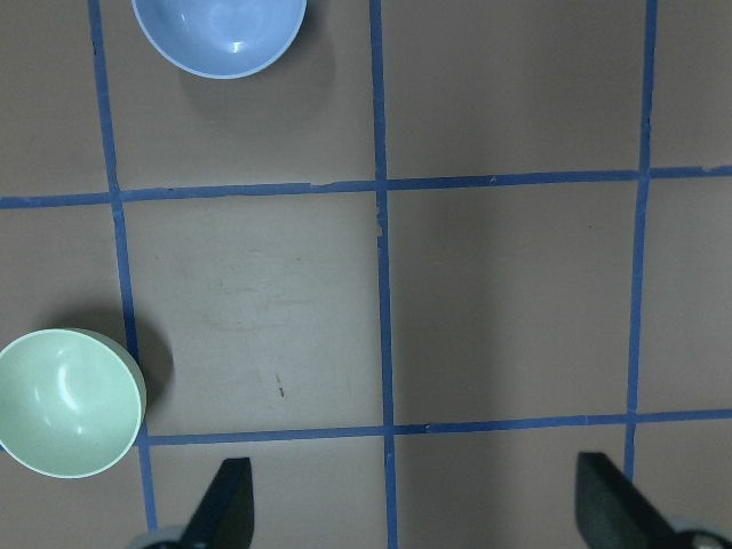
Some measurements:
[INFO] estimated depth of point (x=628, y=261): 499 millimeters
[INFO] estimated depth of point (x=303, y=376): 512 millimeters
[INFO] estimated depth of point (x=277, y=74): 465 millimeters
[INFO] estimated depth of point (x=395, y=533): 542 millimeters
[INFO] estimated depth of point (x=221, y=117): 470 millimeters
